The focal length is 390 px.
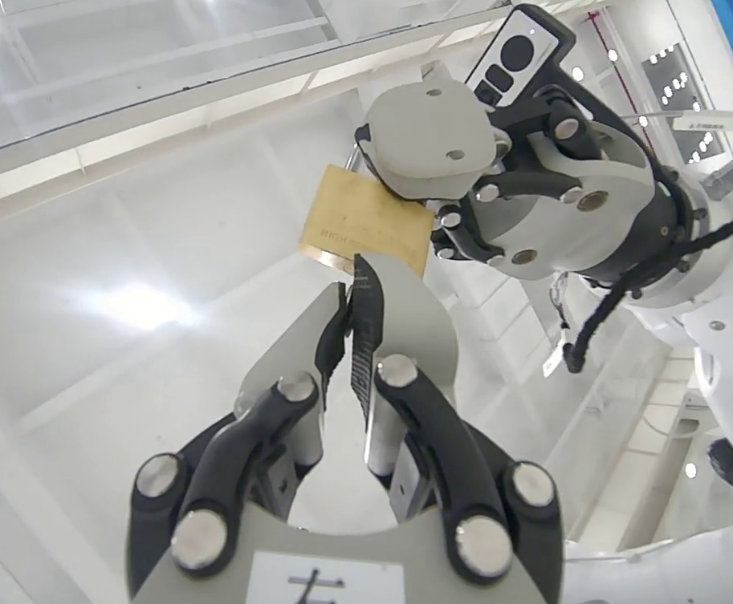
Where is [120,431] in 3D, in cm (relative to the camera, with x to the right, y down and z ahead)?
(-135.5, 72.1, 203.8)

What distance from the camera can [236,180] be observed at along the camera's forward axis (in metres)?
2.570

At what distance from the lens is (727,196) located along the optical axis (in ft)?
0.752

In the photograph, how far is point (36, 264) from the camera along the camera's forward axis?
6.206 ft

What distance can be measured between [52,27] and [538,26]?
122.15 inches

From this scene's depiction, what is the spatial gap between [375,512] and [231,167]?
8.374 feet

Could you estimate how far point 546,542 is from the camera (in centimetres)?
7.0

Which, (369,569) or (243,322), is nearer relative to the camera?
(369,569)

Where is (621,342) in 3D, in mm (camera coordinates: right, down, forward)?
(3069, 454, 4826)

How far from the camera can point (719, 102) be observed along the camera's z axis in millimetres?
4621

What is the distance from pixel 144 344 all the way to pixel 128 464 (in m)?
0.676

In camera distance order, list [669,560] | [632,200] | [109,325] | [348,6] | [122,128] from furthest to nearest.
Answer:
[348,6] > [109,325] > [122,128] > [669,560] > [632,200]

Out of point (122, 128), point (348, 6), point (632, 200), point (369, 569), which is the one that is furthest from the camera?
point (348, 6)

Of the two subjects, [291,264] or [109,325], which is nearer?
[109,325]

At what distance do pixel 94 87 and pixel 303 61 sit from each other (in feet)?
4.325

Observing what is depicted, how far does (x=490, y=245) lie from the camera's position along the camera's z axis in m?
0.193

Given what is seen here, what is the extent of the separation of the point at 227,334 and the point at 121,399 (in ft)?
2.307

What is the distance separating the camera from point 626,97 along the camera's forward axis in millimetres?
5119

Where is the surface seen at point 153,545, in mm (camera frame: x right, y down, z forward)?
(-37, 43, 66)

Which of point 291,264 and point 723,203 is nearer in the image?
point 723,203

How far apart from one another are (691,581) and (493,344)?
3.415 metres

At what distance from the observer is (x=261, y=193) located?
2662 mm

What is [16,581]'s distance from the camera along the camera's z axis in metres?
1.666
